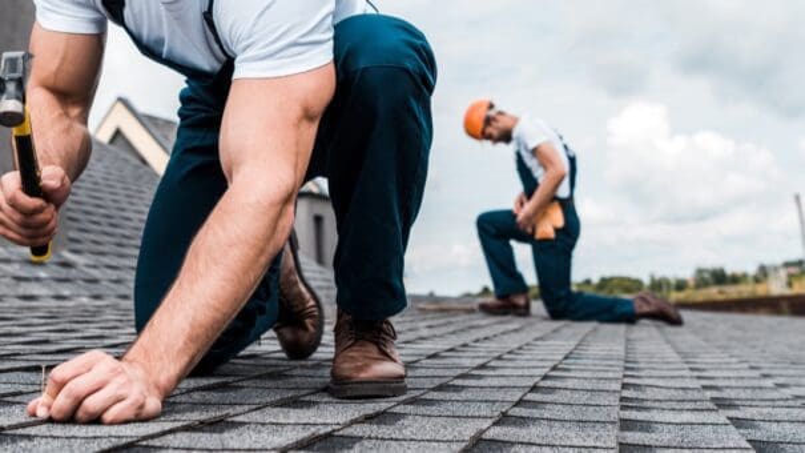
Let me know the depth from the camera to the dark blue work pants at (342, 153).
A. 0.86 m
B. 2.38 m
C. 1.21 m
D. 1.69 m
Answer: D. 1.69 m
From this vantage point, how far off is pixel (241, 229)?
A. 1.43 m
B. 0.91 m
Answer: A. 1.43 m
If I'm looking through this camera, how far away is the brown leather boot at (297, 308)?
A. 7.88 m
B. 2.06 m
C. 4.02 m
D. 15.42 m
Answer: B. 2.06 m
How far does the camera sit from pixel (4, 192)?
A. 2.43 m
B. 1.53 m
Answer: B. 1.53 m
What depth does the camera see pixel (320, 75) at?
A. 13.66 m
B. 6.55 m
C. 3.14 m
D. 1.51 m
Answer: D. 1.51 m
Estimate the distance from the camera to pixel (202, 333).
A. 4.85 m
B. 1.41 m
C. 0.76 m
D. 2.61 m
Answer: B. 1.41 m
